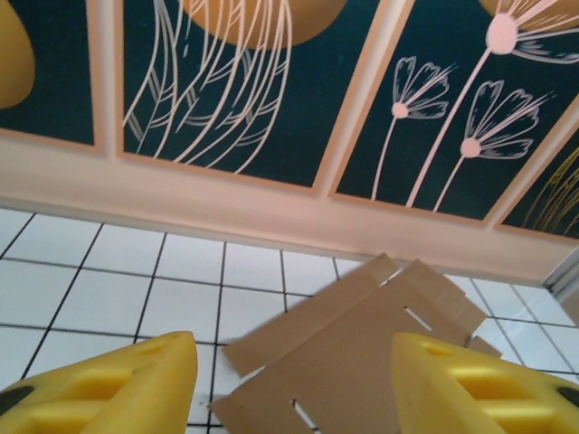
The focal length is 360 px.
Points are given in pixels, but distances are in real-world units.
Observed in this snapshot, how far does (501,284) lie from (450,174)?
0.294m

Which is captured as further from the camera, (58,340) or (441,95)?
(441,95)

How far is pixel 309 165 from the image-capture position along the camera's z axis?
58.7 centimetres

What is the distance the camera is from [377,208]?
2.137 ft

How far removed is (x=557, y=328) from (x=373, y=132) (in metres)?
0.527

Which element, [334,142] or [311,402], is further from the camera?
[334,142]

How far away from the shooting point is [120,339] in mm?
437

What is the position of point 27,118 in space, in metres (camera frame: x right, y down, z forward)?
(-0.374, -0.144, 0.508)

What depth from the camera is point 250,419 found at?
40.4cm

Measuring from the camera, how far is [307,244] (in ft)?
2.236

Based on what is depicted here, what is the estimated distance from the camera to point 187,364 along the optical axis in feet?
0.287

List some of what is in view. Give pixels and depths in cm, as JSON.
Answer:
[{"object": "cardboard", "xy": [362, 344], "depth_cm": 52.7}]

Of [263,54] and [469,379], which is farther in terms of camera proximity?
[263,54]

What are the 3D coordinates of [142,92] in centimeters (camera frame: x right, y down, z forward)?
(-20.3, -17.7, 49.7)

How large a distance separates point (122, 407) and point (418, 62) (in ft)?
1.800

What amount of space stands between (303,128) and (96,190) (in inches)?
13.93

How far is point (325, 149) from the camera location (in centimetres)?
57.2

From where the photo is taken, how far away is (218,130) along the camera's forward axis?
1.771ft
